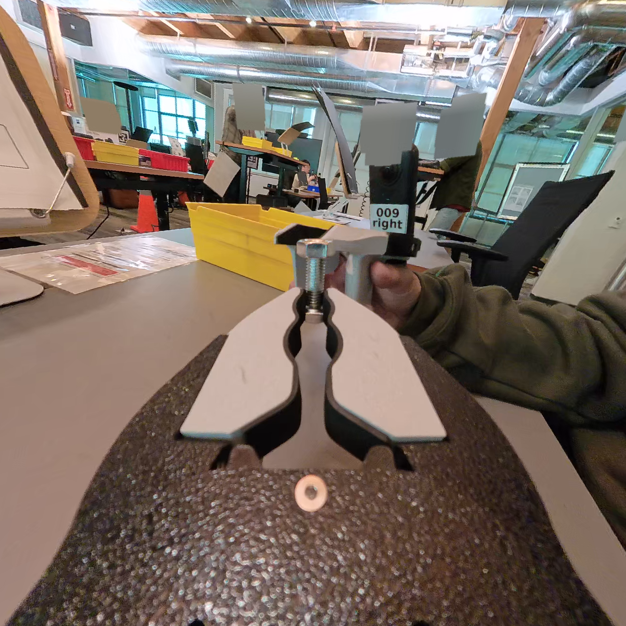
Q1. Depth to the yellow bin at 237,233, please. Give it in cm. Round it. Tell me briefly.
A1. Depth: 44 centimetres.

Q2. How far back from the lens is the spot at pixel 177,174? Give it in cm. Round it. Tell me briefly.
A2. Maybe 188 centimetres.

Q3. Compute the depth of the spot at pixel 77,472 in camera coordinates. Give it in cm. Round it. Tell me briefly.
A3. 15 centimetres from the camera.

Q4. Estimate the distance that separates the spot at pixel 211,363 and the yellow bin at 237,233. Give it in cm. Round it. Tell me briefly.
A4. Estimated: 40 centimetres.

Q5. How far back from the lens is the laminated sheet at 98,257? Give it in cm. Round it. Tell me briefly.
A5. Somewhere near 44 centimetres.

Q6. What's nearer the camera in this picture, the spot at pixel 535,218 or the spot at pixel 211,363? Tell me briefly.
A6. The spot at pixel 211,363 sits closer.

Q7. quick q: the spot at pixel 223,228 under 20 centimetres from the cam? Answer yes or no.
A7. no

